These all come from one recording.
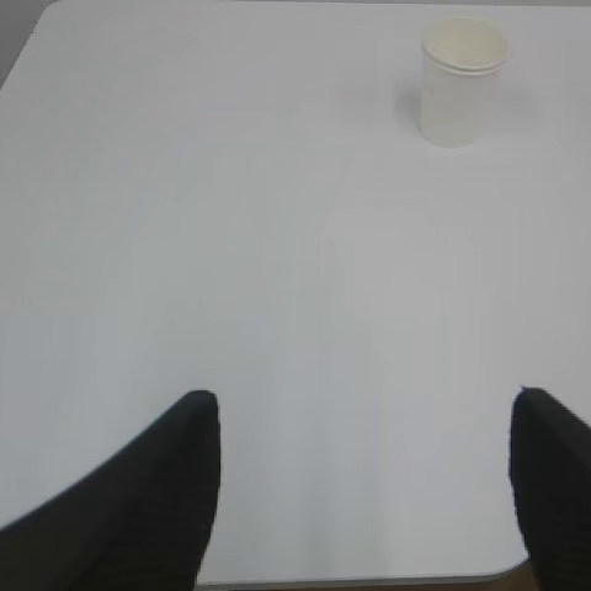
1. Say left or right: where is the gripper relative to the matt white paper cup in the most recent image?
left
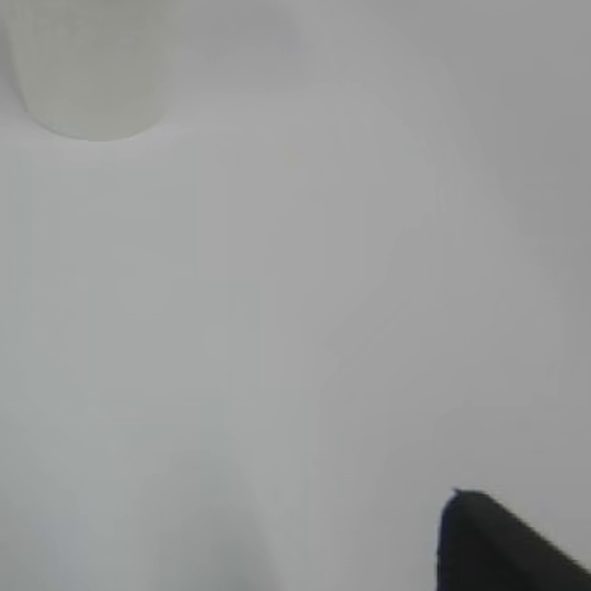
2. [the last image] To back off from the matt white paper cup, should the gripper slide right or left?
right
